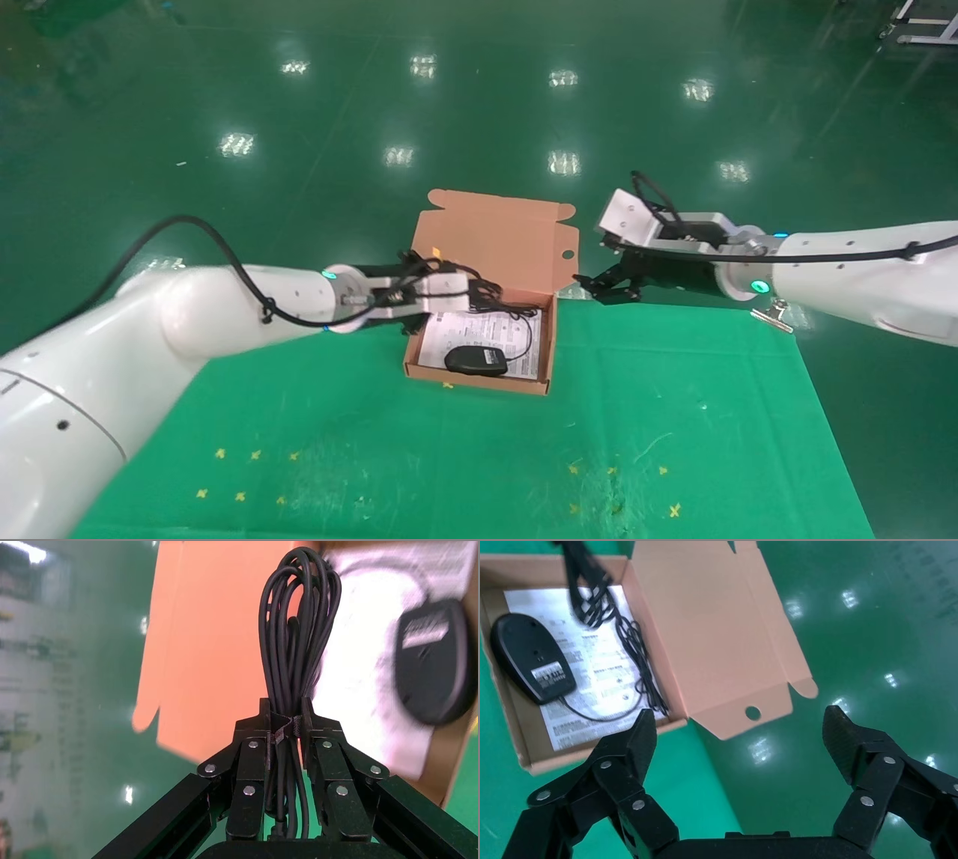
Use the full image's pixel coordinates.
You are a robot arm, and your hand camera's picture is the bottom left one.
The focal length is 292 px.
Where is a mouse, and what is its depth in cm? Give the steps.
Position in the image: (434, 662)
Opposite edges: (428, 599), (442, 725)
Size in pixels = √((442 - 428)² + (725 - 599)²) = 127 px
True size ≈ 10.3 cm
Distance = focal length × true size / size in pixels = 292 × 10.3 / 127 = 23.7 cm
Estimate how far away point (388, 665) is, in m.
0.261
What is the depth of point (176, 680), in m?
0.391
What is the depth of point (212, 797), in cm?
10.3
